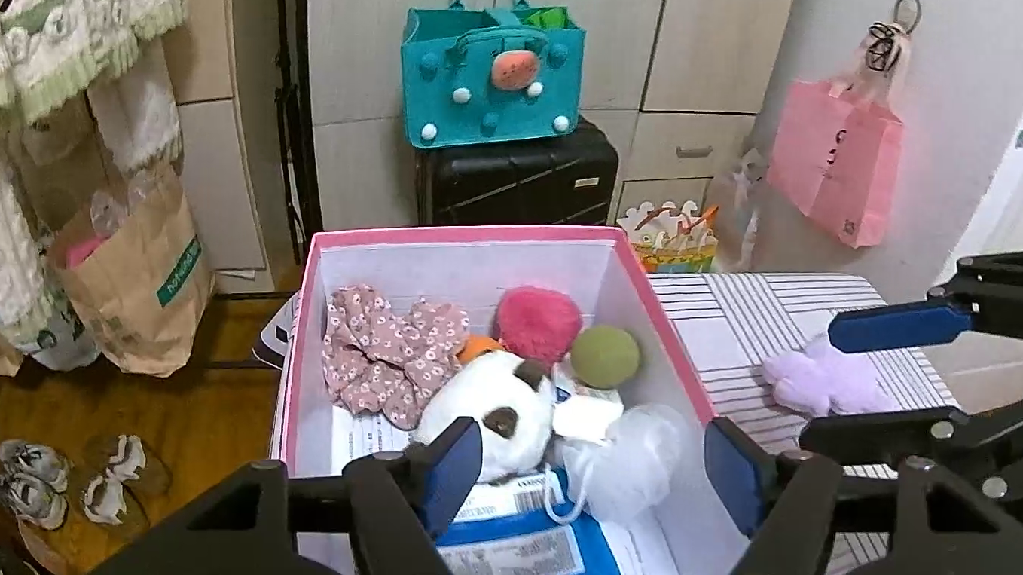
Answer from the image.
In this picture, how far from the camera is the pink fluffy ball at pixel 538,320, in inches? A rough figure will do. 15 inches
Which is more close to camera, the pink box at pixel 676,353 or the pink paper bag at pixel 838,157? the pink box
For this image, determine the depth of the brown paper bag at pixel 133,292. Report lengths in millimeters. 749 millimeters
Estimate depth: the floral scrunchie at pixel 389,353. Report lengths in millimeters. 336 millimeters
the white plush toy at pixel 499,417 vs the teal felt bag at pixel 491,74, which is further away the teal felt bag
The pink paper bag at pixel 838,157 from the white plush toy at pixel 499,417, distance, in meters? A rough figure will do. 0.96 meters
